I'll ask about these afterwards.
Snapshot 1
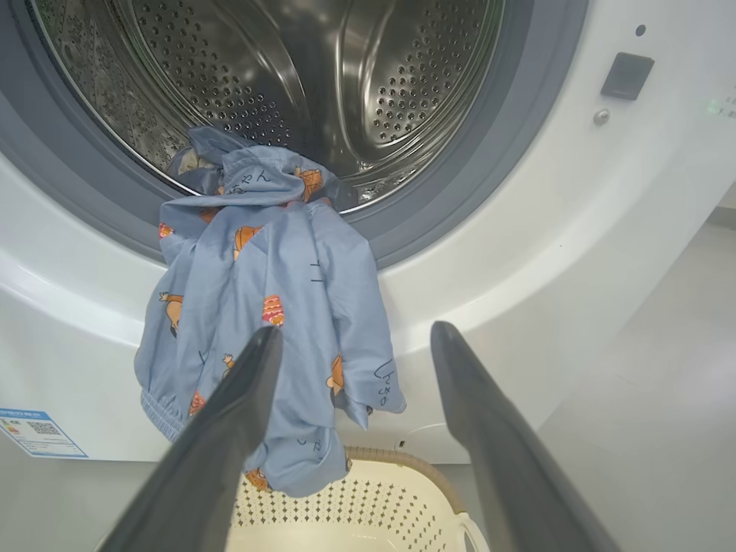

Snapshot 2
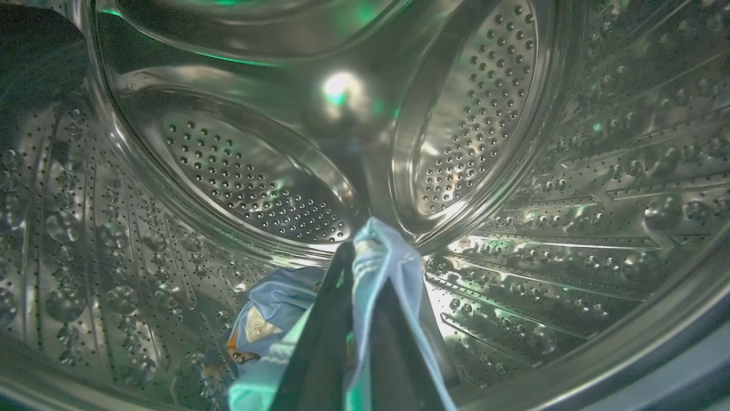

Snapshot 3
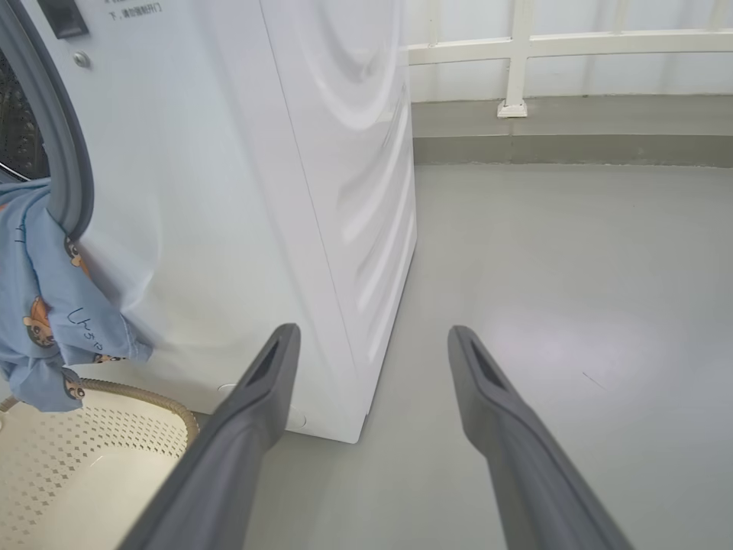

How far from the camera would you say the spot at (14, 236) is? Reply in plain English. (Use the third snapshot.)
About 30.6cm.
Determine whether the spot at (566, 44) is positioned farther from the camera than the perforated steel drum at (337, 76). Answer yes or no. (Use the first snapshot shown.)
no
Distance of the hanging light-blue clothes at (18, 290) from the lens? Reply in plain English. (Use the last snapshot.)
30.2cm from the camera.
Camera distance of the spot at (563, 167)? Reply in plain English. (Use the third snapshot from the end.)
22.9cm, roughly.
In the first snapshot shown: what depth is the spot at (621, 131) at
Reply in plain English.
Roughly 21.3cm.
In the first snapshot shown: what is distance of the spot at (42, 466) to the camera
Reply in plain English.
Approximately 43.7cm.
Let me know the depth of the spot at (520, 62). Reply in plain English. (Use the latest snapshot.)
It's roughly 81.7cm from the lens.
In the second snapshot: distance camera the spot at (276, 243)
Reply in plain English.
It's about 39.4cm away.
